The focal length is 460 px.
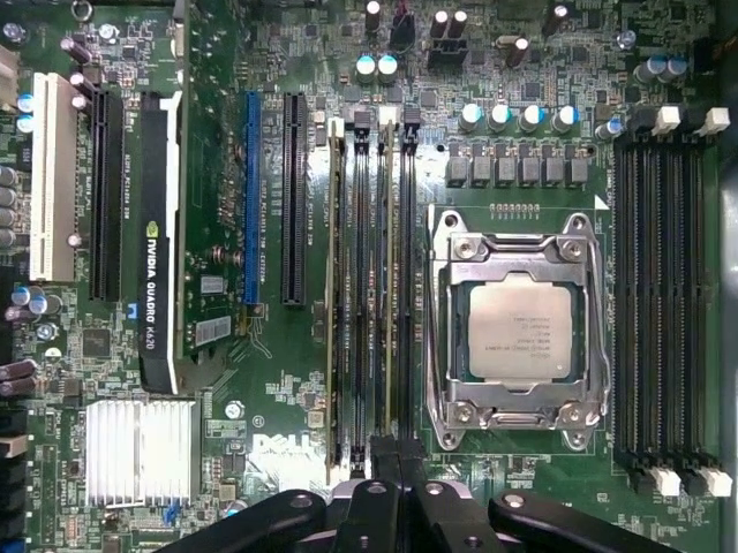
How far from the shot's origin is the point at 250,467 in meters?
0.20

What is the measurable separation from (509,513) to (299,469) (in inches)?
4.57

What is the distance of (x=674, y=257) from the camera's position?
7.70 inches

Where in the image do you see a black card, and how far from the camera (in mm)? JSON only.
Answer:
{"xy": [159, 230], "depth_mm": 129}

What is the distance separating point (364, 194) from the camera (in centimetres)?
19.7

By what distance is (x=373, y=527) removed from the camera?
0.304 feet

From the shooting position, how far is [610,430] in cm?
19.7

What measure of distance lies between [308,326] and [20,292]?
12.2cm

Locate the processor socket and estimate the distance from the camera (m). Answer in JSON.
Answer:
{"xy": [516, 328], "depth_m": 0.191}

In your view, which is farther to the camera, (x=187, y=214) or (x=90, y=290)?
(x=90, y=290)

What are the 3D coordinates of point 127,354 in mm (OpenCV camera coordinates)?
(-105, 31, 198)

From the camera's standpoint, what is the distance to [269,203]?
0.654 feet

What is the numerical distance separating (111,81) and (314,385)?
0.16 metres

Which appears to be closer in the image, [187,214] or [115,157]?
[187,214]

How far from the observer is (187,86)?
0.13 meters

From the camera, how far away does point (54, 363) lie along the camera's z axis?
198 mm

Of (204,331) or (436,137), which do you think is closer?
(204,331)

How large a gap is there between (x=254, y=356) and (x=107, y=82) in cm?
13.7

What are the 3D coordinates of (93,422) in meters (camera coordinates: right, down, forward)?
(-0.112, 0.057, 0.186)
